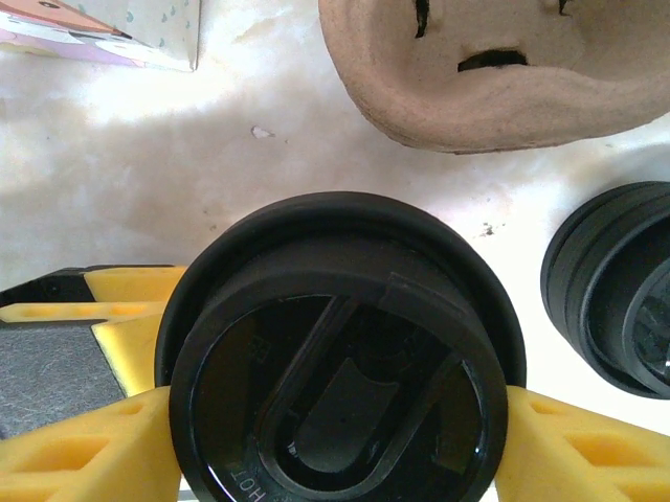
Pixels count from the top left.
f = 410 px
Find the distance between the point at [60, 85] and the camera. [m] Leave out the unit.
0.213
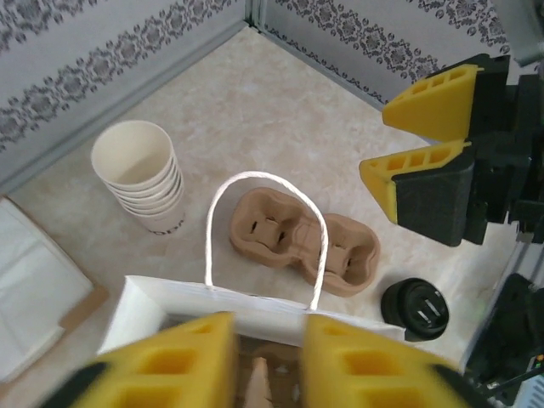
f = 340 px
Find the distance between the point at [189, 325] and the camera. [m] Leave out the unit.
0.081
